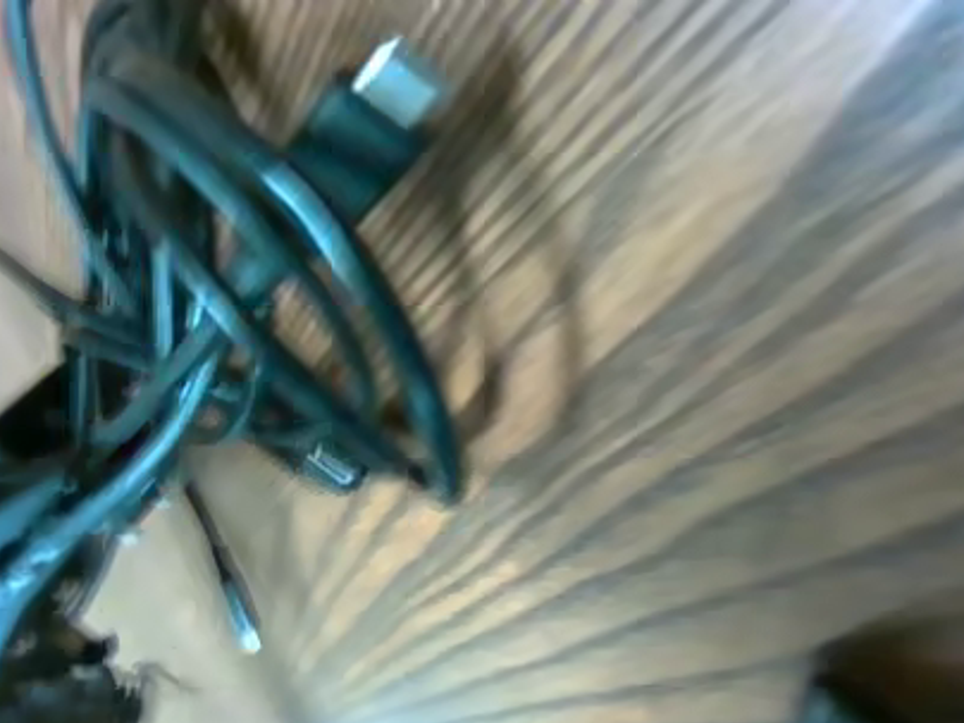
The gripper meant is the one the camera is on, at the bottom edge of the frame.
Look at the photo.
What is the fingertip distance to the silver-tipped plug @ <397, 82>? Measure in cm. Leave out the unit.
7.6
